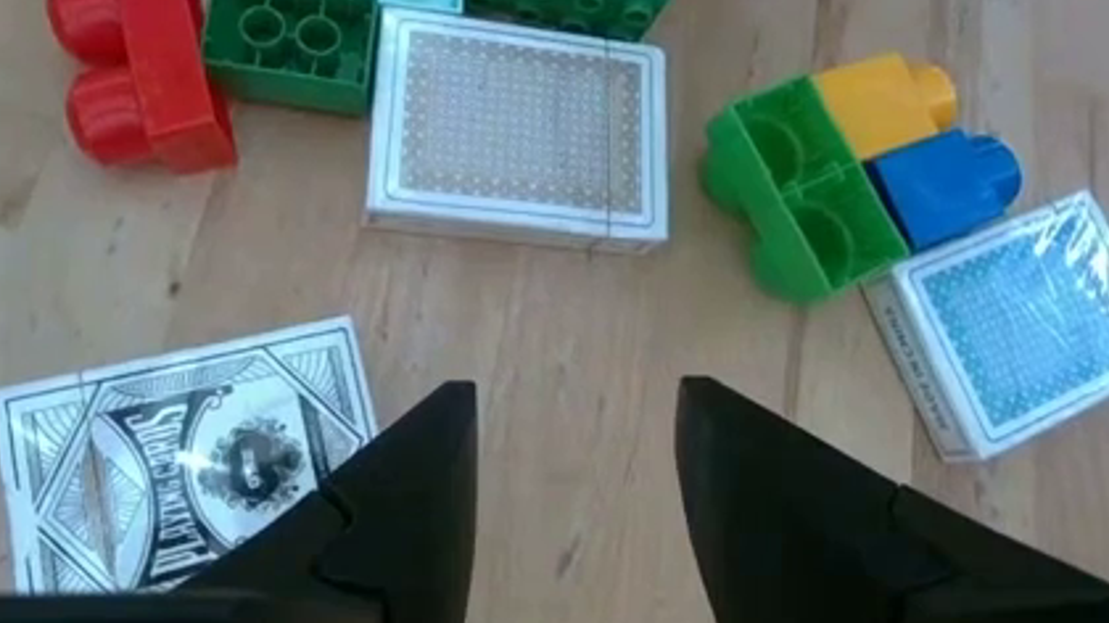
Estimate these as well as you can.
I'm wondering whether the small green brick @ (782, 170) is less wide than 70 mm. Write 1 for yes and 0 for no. 1
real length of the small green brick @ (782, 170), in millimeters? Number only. 62
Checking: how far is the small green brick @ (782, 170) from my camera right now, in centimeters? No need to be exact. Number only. 26
